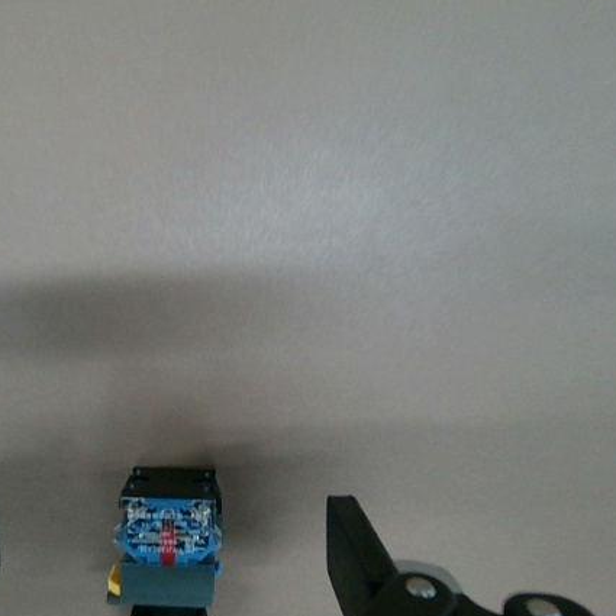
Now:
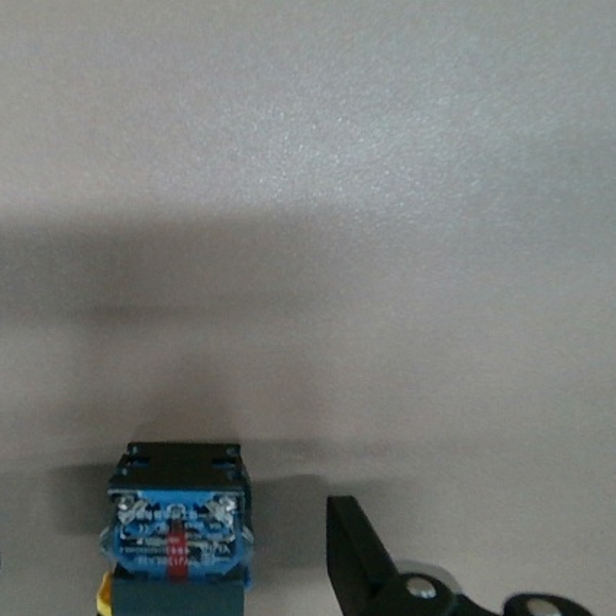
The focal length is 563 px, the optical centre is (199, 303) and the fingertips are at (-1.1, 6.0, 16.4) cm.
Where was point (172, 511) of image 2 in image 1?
[165, 513]
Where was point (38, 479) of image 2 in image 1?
[67, 482]
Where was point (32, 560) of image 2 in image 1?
[64, 545]
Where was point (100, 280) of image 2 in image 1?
[106, 328]
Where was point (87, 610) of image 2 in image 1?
[102, 586]
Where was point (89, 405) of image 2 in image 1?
[105, 425]
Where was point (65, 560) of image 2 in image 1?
[89, 546]
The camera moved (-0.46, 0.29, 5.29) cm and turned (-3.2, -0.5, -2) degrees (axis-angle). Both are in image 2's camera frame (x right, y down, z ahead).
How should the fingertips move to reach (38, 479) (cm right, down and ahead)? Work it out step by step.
Same point in image 1: (67, 482)
Lens distortion: small
Without the rotation = (67, 482) rotated by (3.2, 0.5, 2) degrees = (69, 443)
Disparity in y = 443 - 479 = -36 px
Pixels from centre = 443 - 303 = 140 px
Depth = (focal length * move down - pixels from centre * move ahead) / disparity = (563 * 0.29 - 140 * 5.29) / (-36) = (163.27 - 740.6) / (-36) = -577.33 / (-36) = 16.0 cm
Right of the camera = (x - centre x) * depth / focal length = (38 - 199) * 16.0 / 563 = -4.6 cm
Down from the camera = (y - centre y) * depth / focal length = (479 - 303) * 16.0 / 563 = 5.0 cm
From the fingertips = (right, down, depth) - fingertips = (-4.6, 5.0, 16.0) - (-1.1, 6.0, 16.4) = (-3.5, -1.0, -0.4) cm
If I closed now, would that point be between the fingertips? maybe
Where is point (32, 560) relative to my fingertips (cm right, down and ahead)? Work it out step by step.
Same point in image 1: (64, 545)
Lens distortion: small
Without the rotation = (64, 545) rotated by (3.2, 0.5, 2) degrees = (64, 504)
Disparity in y = 504 - 560 = -56 px
Pixels from centre = 504 - 303 = 201 px
Depth = (focal length * move down - pixels from centre * move ahead) / disparity = (563 * 0.29 - 201 * 5.29) / (-56) = (163.27 - 1063.29) / (-56) = -900.02 / (-56) = 16.1 cm
Right of the camera = (x - centre x) * depth / focal length = (32 - 199) * 16.1 / 563 = -4.8 cm
Down from the camera = (y - centre y) * depth / focal length = (560 - 303) * 16.1 / 563 = 7.3 cm
From the fingertips = (right, down, depth) - fingertips = (-4.8, 7.3, 16.1) - (-1.1, 6.0, 16.4) = (-3.7, 1.3, -0.3) cm
If I closed now, would that point be between the fingertips? maybe
